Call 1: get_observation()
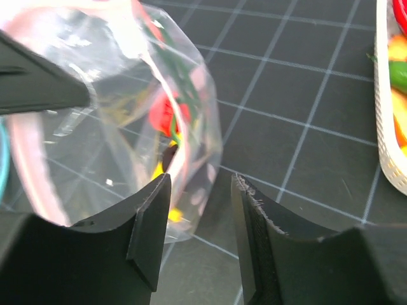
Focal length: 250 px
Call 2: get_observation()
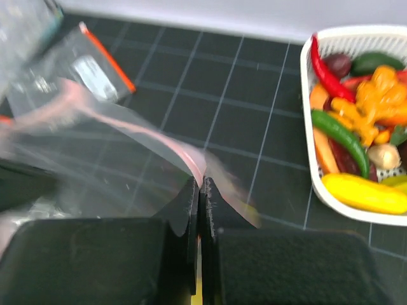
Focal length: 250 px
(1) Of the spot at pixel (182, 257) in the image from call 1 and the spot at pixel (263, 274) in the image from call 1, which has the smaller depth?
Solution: spot at pixel (263, 274) in the image from call 1
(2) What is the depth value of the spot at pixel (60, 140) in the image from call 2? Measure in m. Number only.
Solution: 0.526
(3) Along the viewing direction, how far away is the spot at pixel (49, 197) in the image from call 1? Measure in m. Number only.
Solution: 0.168
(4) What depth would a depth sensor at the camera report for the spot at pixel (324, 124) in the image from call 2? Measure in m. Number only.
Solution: 0.429
